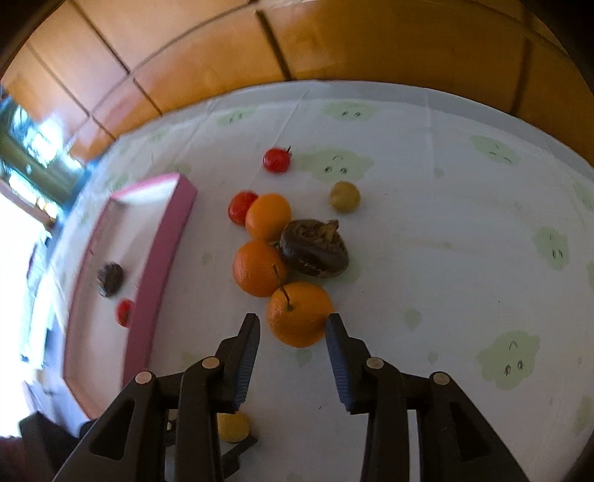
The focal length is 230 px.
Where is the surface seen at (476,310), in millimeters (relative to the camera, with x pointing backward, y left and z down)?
(-119, -129, 36)

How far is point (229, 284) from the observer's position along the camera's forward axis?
179 millimetres

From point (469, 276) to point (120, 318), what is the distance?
30.2 cm

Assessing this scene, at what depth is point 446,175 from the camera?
161 millimetres

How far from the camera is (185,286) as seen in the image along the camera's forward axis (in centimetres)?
19.1

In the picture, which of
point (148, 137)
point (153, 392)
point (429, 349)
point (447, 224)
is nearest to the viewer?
point (153, 392)

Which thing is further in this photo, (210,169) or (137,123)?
(137,123)

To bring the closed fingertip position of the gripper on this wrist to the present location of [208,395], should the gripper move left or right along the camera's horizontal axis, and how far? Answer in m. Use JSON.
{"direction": "left", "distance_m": 0.029}

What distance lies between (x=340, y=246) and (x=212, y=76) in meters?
0.432

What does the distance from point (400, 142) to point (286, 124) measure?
13.3 cm

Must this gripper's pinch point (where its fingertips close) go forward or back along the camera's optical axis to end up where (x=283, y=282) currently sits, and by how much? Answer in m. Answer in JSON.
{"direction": "forward", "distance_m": 0.021}

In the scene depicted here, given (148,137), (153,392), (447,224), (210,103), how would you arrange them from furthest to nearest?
(148,137) > (210,103) > (447,224) > (153,392)

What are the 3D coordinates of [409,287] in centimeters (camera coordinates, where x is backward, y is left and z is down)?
(-14.0, -8.0, 2.0)

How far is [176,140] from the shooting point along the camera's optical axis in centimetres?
31.3

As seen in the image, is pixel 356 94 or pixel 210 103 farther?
pixel 210 103

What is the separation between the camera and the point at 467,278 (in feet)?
0.422

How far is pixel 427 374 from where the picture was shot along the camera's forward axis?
0.115 metres

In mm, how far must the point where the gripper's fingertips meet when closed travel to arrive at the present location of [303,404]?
61

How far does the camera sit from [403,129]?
0.192 meters

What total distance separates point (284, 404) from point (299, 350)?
41mm

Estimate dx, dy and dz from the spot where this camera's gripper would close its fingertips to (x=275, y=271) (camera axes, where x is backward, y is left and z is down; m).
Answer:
(-0.012, 0.012, -0.028)

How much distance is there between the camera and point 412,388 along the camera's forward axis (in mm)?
67

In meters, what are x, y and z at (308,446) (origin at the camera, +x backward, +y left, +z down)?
(-0.115, -0.011, 0.127)

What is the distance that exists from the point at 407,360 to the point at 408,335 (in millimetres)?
17

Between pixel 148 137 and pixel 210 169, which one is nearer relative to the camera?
pixel 210 169

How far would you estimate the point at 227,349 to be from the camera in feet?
0.294
